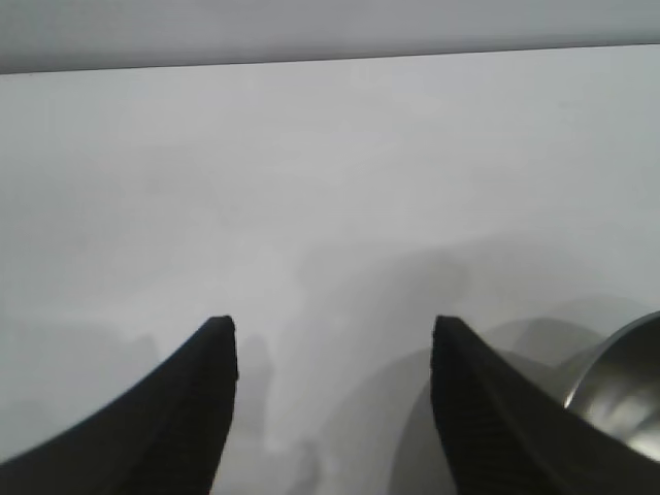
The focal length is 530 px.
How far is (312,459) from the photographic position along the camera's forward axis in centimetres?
24.9

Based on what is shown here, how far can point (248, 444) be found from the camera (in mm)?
244

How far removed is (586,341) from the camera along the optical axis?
32.3 cm

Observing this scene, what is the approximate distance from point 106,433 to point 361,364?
8.17 inches

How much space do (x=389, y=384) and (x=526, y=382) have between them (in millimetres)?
193

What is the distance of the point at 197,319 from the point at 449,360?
18.9 centimetres

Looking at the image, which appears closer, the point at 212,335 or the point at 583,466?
the point at 583,466

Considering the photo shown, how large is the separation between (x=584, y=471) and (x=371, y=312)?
0.22 meters

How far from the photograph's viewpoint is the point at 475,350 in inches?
4.05

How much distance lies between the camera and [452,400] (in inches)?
4.24

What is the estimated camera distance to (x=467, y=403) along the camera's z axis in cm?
9.8

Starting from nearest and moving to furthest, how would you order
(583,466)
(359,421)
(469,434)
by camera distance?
1. (583,466)
2. (469,434)
3. (359,421)

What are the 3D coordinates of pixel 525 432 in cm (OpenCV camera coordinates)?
(2.7, 2.8, 7.6)

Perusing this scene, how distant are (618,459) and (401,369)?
8.48 inches

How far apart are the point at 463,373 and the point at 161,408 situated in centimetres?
5.3

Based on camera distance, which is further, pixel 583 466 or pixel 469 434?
pixel 469 434

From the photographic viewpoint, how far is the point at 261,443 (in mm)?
245

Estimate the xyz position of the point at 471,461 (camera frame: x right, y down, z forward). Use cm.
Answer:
(2.4, 4.1, 9.7)

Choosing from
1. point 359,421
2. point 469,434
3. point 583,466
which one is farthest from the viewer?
point 359,421

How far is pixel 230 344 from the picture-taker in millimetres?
113

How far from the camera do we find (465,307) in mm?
304

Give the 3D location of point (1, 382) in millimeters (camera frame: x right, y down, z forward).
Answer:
(-147, 65, 236)

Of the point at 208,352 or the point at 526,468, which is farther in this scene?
the point at 208,352
